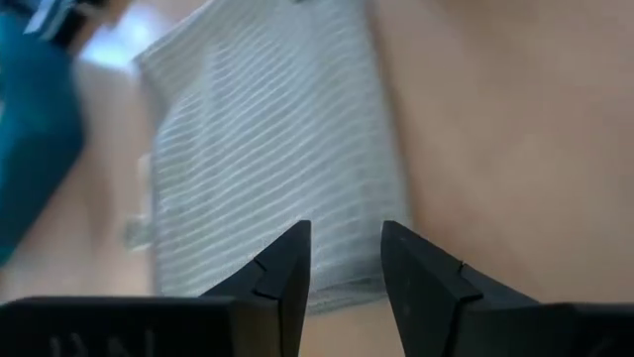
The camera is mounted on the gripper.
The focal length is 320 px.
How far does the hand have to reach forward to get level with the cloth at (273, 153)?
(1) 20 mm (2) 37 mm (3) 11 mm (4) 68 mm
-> 4
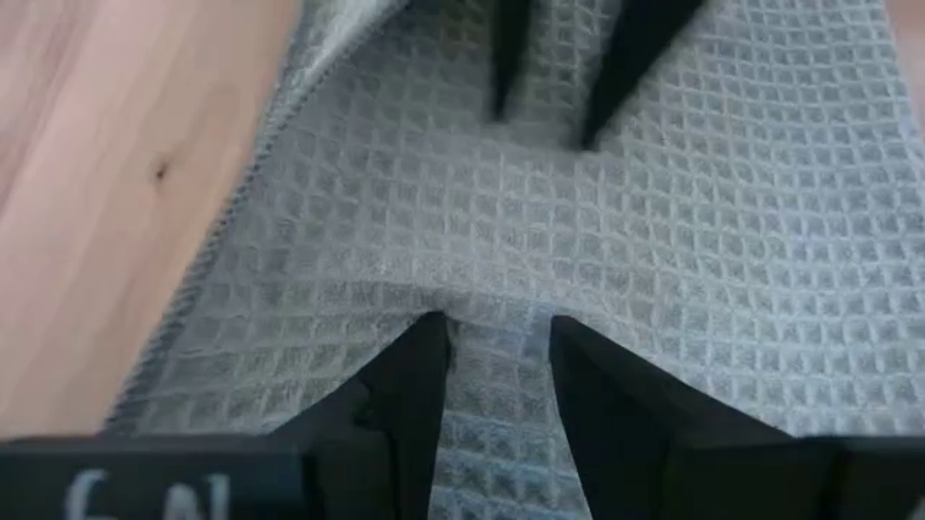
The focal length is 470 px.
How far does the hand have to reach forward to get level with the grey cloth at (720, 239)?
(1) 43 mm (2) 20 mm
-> 2
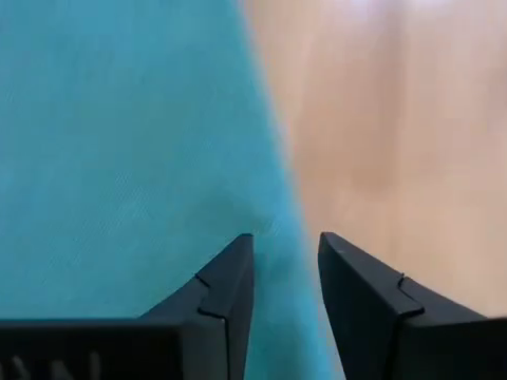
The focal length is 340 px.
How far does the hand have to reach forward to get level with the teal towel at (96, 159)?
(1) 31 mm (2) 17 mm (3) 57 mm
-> 1
